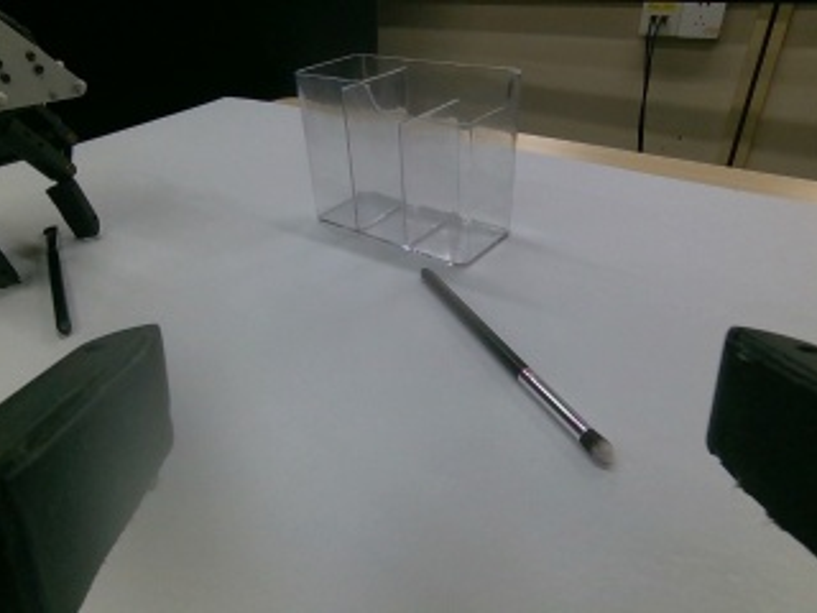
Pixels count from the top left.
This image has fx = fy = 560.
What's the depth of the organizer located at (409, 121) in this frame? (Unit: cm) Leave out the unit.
29.8
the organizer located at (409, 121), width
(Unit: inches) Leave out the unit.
5.2
